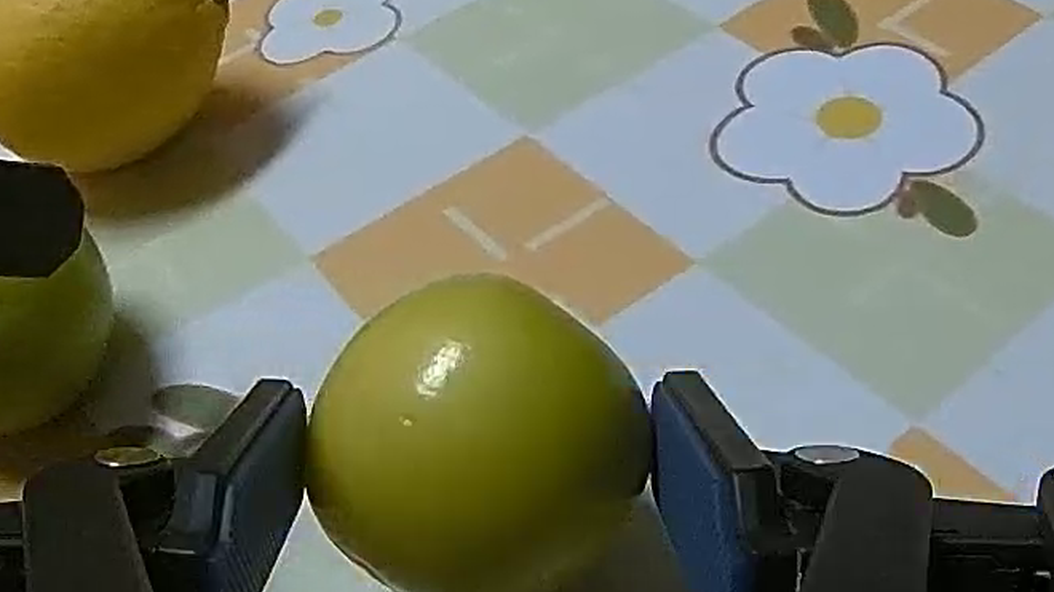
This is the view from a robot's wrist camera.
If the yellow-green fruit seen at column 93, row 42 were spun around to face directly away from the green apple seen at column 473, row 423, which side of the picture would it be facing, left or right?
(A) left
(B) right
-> (A) left
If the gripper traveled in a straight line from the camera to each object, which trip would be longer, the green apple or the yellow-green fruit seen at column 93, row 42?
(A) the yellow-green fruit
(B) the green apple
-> (A) the yellow-green fruit
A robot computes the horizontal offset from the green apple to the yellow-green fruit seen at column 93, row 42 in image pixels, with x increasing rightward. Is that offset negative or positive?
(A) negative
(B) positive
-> (A) negative
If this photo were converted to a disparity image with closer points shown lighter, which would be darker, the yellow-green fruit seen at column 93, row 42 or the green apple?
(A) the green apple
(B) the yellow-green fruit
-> (B) the yellow-green fruit
